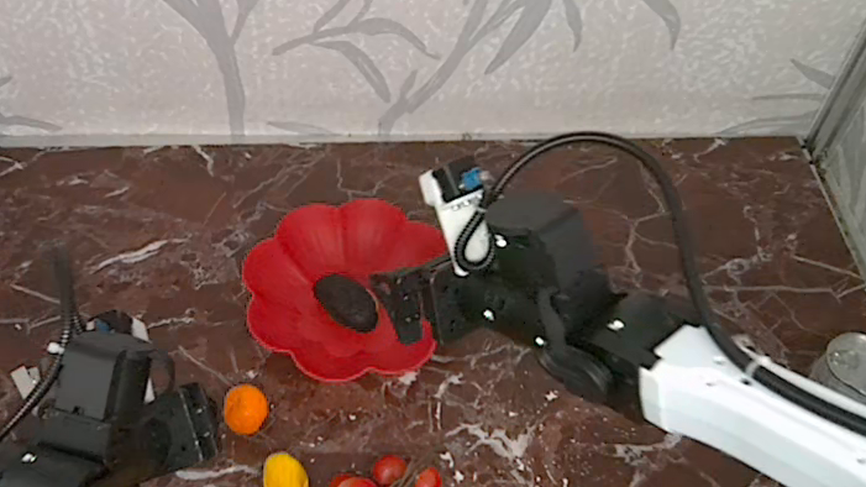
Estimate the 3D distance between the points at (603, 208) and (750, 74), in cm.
27.4
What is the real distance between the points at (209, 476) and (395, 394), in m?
0.218
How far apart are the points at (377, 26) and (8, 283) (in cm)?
55.2
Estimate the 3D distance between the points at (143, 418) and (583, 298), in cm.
36.9
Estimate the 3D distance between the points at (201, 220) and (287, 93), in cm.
21.0
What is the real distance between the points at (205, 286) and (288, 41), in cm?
32.7
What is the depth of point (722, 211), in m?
1.183
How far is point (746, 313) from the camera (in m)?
1.069
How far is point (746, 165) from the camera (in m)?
1.223
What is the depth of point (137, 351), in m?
0.675
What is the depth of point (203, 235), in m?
1.138
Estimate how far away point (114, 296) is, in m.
1.082
